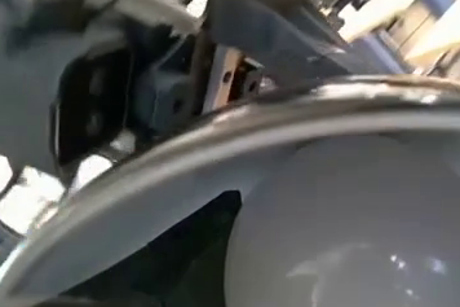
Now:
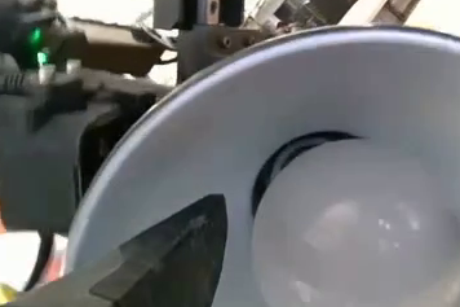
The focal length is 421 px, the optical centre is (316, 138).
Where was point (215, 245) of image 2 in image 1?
on the gripper
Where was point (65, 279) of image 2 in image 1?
on the gripper
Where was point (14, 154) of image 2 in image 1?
moved
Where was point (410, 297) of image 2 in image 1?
out of view
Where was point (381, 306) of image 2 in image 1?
out of view
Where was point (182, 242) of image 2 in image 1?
on the gripper
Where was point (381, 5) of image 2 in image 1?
out of view
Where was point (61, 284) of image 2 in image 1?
on the gripper
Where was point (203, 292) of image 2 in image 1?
on the gripper
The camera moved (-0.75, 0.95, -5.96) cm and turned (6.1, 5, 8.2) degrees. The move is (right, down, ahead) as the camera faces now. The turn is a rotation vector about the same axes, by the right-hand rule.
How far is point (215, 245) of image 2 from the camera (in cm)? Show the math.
Match in image 1: it moves with the camera, so can't triangulate
Depth ≈ 9.3 cm
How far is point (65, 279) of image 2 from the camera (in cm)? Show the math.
Match in image 1: it moves with the camera, so can't triangulate
Depth ≈ 6.3 cm
